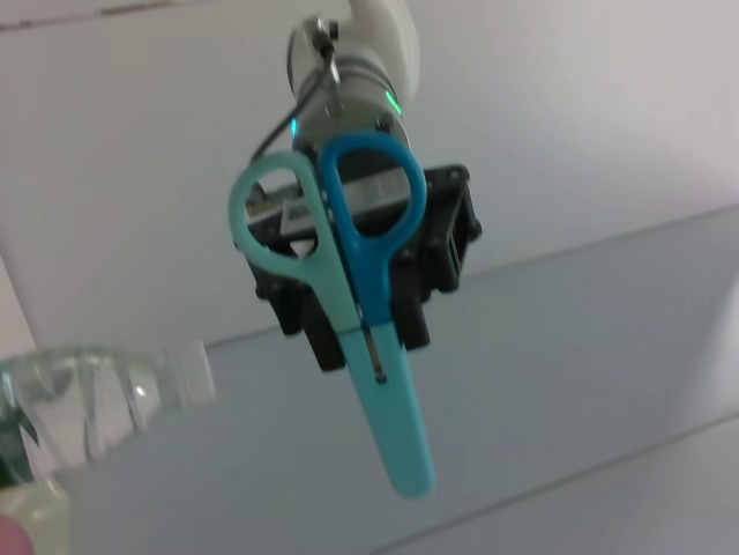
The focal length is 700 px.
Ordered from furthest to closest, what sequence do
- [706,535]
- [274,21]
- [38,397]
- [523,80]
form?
[523,80]
[274,21]
[706,535]
[38,397]

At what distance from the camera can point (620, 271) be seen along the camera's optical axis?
97.6 cm

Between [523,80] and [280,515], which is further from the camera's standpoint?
[523,80]

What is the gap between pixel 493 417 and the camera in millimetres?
741

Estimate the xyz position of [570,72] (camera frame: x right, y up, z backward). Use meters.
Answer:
(0.246, 0.263, -0.895)

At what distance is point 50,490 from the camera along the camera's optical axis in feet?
1.66

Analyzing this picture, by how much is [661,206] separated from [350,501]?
67.0 cm

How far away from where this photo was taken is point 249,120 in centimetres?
79.2

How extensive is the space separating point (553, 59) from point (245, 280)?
1.554ft

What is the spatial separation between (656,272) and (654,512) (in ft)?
1.40

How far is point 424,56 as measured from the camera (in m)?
0.82

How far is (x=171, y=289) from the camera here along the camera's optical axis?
85.0cm

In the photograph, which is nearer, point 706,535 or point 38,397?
point 38,397

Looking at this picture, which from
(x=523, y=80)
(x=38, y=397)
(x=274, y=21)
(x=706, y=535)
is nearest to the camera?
(x=38, y=397)

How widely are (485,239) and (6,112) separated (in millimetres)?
595

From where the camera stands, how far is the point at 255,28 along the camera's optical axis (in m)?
0.75

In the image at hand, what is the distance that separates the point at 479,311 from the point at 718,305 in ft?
0.97

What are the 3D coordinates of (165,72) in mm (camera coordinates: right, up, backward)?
(-223, 218, -742)

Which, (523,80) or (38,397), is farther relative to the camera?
(523,80)

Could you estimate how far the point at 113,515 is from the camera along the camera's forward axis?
668 mm

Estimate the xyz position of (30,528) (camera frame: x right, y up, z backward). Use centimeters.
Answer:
(-24.3, -17.5, -49.4)

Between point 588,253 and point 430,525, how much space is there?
0.54 m

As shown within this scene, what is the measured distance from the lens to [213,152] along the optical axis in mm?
794
